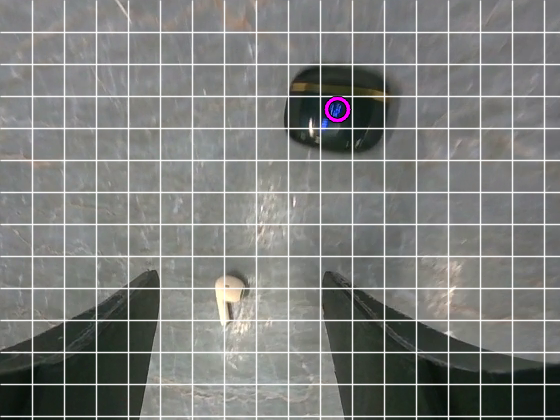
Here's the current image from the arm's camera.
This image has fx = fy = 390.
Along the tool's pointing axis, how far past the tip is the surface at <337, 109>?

Close to 91 mm.

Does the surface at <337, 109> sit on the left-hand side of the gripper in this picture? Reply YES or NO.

NO

